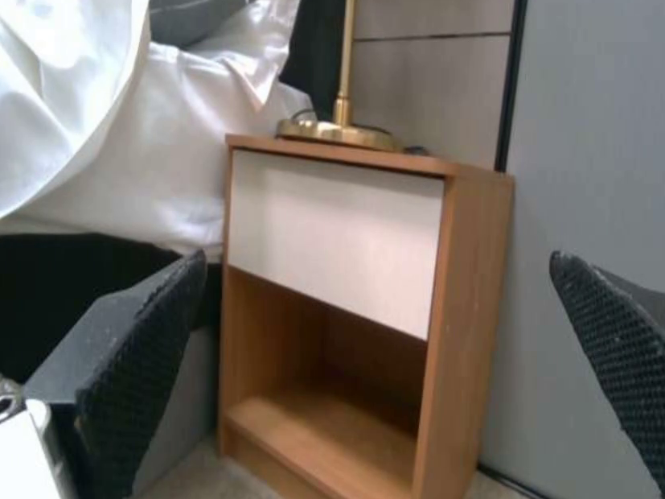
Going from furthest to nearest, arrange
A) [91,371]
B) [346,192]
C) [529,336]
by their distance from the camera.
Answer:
[529,336], [346,192], [91,371]

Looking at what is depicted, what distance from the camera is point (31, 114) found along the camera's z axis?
1.315ft

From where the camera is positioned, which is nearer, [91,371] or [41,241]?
[91,371]

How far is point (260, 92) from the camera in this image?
708mm

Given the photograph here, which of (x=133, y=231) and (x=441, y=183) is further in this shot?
(x=133, y=231)

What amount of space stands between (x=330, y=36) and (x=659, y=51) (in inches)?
23.50

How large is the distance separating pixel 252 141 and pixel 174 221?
156mm

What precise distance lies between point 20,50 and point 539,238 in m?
0.751

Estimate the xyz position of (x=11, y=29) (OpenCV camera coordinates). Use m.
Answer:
(-0.319, -0.164, 0.393)

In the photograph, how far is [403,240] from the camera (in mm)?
488

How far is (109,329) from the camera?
8.3cm

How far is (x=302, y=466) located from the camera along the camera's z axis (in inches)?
25.73

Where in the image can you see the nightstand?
[360, 318]

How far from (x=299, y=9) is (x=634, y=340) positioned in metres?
0.871

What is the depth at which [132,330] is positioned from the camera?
0.083 meters

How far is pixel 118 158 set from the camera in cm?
54.1

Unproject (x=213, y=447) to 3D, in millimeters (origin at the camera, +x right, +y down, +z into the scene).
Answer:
(-245, 306, 799)

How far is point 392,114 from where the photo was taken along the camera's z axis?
2.788 feet
